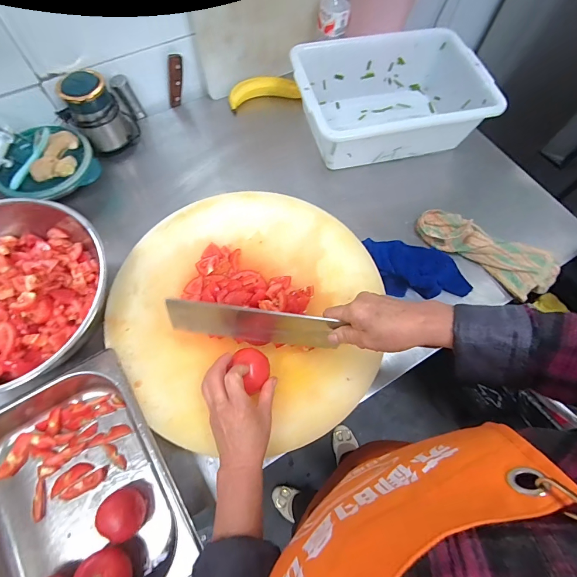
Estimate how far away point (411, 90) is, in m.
0.697
